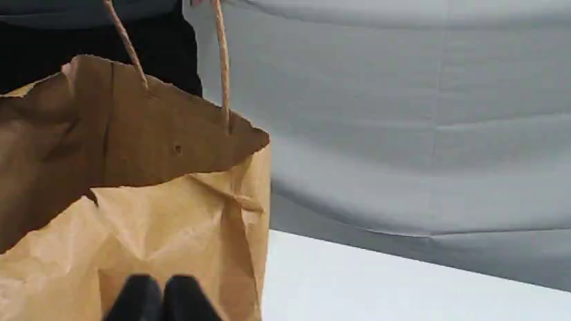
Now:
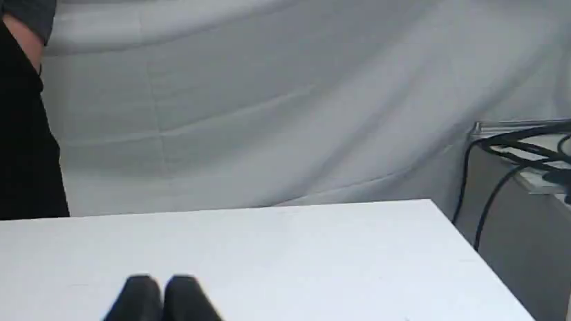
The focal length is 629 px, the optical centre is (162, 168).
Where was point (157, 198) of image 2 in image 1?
[411, 192]
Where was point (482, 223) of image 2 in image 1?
out of view
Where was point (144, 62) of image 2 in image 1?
[435, 47]
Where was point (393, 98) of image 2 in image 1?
out of view
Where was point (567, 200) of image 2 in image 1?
out of view
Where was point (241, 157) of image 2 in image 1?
[527, 170]
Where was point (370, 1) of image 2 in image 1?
out of view
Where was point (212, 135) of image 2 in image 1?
[497, 139]
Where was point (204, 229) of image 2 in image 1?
[496, 308]
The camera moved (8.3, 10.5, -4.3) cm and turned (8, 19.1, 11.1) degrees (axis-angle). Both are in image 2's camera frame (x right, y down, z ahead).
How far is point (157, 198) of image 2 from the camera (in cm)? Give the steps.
In image 1: (411, 192)
Lens distortion: small
With the camera's turn undone = (411, 192) rotated by (-8, -19.1, -11.1) degrees = (200, 250)
Parallax in y = 250 − 198 = 52 px
Pixels from centre = 250 − 168 = 82 px
Depth = (focal length × move down − pixels from centre × move ahead) ÷ parallax = (629 × 10.5 − 82 × (-4.3)) ÷ 52 = (6604.5 − (-352.6)) ÷ 52 = 6957.1 ÷ 52 = 133.8 cm
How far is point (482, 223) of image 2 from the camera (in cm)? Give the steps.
In image 1: out of view, so can't triangulate
Estimated depth ≈ 121.6 cm
